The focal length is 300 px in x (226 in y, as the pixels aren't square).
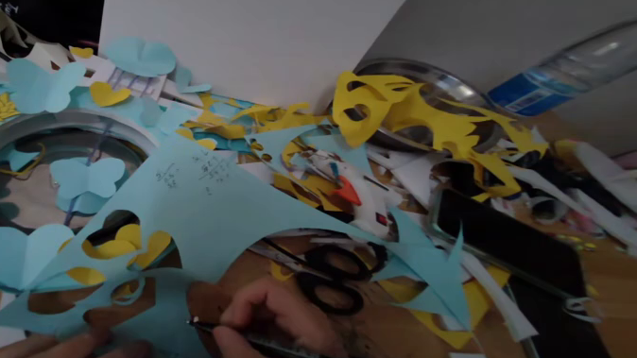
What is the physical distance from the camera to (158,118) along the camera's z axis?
0.685 feet

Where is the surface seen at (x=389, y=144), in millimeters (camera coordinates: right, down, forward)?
(76, -56, 427)

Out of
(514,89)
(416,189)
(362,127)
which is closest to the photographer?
(362,127)

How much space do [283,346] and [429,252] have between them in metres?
0.20

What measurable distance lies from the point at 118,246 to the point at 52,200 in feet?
0.23

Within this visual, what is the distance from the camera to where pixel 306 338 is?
0.596 ft

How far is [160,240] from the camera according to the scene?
0.565 feet

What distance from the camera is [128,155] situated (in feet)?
0.74

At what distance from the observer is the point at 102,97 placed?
182 millimetres

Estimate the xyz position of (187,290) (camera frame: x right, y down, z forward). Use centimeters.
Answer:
(-9.2, 11.1, 21.2)

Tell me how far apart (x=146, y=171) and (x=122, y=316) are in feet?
0.44

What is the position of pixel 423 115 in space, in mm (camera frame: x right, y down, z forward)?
(100, -91, 389)

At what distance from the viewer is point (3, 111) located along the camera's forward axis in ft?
0.45

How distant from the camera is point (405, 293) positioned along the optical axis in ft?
1.04

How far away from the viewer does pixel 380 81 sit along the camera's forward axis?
38.5 cm

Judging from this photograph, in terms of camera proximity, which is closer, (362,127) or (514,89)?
(362,127)

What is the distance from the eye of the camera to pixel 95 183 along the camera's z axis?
0.589 feet

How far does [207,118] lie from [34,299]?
25.4 centimetres

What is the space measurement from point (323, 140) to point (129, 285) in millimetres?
271

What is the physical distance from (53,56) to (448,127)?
413 mm

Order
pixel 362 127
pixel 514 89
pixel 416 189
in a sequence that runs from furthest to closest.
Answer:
1. pixel 514 89
2. pixel 416 189
3. pixel 362 127
